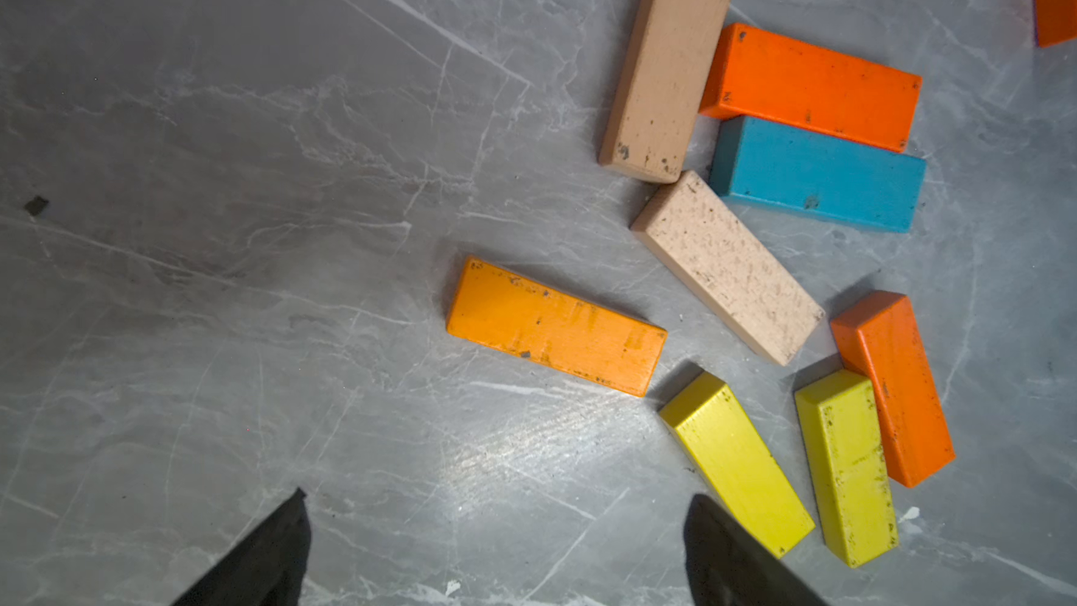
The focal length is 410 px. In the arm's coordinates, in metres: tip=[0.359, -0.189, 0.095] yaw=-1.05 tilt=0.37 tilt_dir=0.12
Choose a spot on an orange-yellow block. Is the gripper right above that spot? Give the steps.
Orange-yellow block: pixel (554, 326)
Going straight down, the gripper lands at: (472, 392)
Offset right in the picture ≈ 0.030 m
Offset up in the picture ≈ 0.028 m
Picture right, in the arm's axes = (cos(yaw), sin(yaw)) = (cos(-1.05), sin(-1.05)) = (0.498, -0.867)
Picture up, in the arm's axes = (-sin(yaw), cos(yaw)) = (0.867, 0.498)
Move = offset right × picture right + offset up × picture up = 0.030 × (0.498, -0.867) + 0.028 × (0.867, 0.498) = (0.039, -0.012) m
Goal = tip + move = (0.359, -0.189) + (0.039, -0.012) = (0.398, -0.201) m
Distance to move = √(0.039² + (-0.012)²) = 0.041 m
Lined up (within 0.02 m)? 0.041 ≥ 0.02, so no
